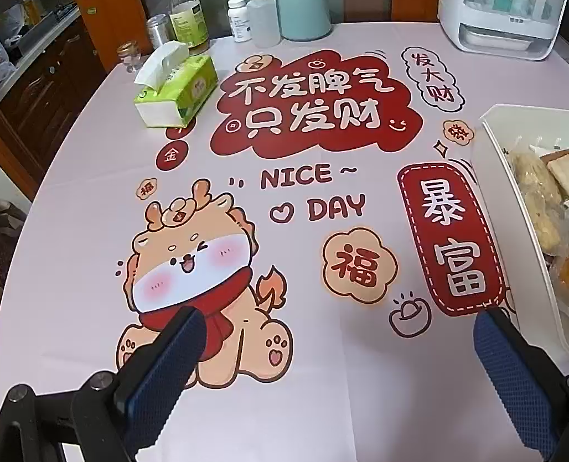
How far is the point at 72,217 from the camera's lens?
474 millimetres

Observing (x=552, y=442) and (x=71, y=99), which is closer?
(x=552, y=442)

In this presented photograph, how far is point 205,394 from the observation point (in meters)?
0.310

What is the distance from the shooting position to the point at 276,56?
623 millimetres

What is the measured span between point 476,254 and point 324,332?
7.53 inches

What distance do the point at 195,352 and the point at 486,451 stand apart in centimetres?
29.9

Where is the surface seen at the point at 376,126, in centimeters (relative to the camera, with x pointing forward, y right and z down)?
(46.9, 13.2, -15.3)

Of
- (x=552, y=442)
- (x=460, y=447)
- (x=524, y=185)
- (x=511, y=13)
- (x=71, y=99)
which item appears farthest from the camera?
(x=71, y=99)

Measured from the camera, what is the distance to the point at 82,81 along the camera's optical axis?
59.14 inches

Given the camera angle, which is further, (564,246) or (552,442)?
(564,246)

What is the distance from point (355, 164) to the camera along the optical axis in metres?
0.435

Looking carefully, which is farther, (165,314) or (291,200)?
(291,200)

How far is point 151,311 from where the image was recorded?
0.368m

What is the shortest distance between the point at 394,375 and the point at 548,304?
0.517ft

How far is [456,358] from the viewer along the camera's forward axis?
286 millimetres

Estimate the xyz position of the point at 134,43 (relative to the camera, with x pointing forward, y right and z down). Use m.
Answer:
(0.664, -0.374, -0.430)

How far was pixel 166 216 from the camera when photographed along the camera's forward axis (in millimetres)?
439

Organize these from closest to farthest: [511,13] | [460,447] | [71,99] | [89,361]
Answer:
[460,447], [89,361], [511,13], [71,99]

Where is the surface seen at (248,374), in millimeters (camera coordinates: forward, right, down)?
(316, -39, 142)

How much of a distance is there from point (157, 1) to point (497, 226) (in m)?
0.847

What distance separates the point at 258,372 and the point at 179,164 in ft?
1.053

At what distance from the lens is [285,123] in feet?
1.642

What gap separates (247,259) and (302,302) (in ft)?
0.268
